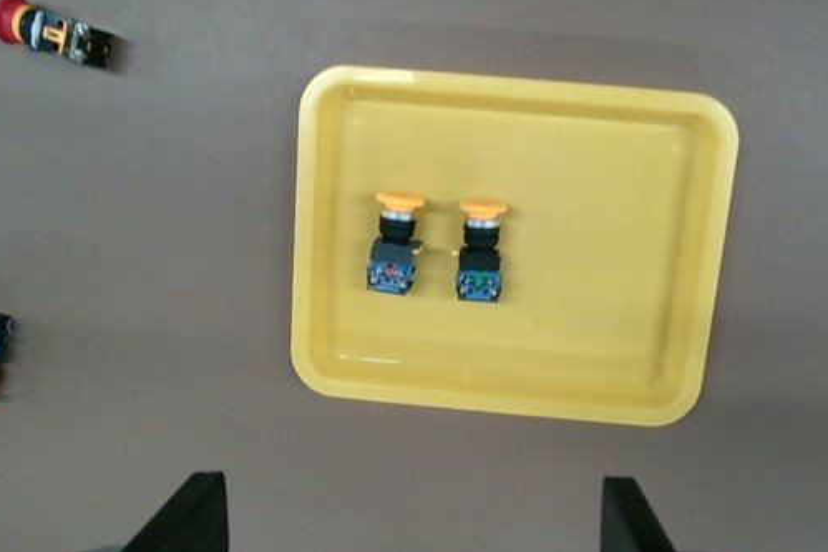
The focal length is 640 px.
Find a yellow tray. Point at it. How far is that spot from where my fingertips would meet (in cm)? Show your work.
Where the fingertips would meet: pixel (421, 493), depth ≈ 16.4 cm
Yellow tray: pixel (613, 174), depth ≈ 51.5 cm
Ahead = object depth − fingertip depth = 51.5 − 16.4 = 35.1 cm
Right of the fingertips ≈ 13.0 cm
Down from the fingertips ≈ -12.8 cm
Straight-line distance = √(ahead² + right² + down²) = √(35.1² + 13.0² + (-12.8)²) = 39.6 cm
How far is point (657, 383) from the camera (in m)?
0.54
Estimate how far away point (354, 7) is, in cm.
50.2
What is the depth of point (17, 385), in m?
0.57
